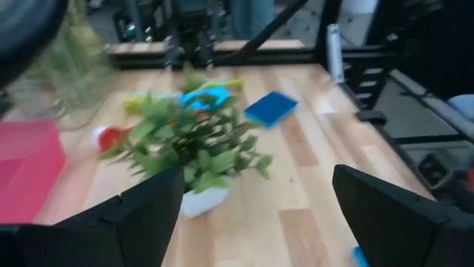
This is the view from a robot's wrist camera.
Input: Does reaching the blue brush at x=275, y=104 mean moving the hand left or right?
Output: Right
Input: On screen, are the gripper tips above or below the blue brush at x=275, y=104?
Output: Below
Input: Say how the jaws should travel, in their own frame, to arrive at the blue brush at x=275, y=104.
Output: Right: 64mm / down: 53mm / forward: 385mm
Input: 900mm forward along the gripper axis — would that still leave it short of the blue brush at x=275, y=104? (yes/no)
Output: No
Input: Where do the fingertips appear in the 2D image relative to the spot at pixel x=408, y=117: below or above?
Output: Below
